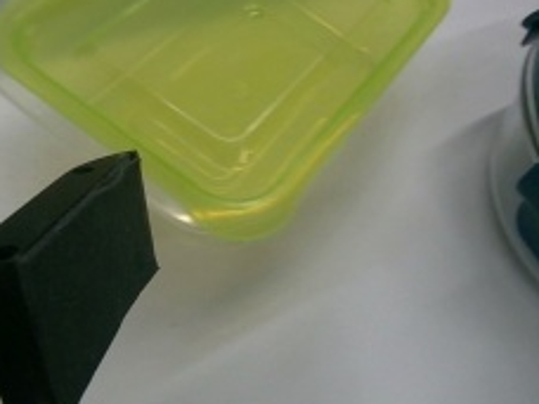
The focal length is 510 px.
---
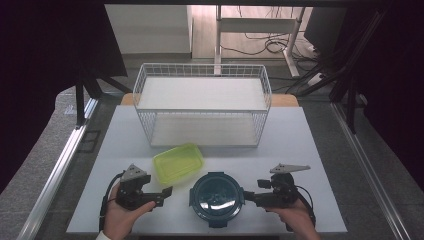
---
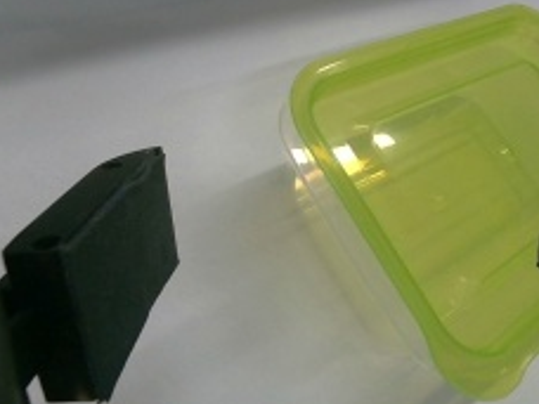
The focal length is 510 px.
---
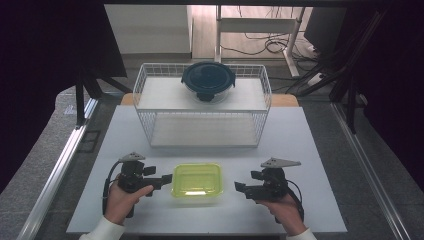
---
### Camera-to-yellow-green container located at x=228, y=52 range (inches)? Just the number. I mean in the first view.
6.9

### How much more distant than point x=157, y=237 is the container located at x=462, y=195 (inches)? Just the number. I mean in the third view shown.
4.6

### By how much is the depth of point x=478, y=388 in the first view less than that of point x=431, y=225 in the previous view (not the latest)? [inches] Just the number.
1.2

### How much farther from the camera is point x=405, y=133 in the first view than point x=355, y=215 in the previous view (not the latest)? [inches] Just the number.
3.4

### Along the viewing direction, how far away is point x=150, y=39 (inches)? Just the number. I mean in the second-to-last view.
8.1

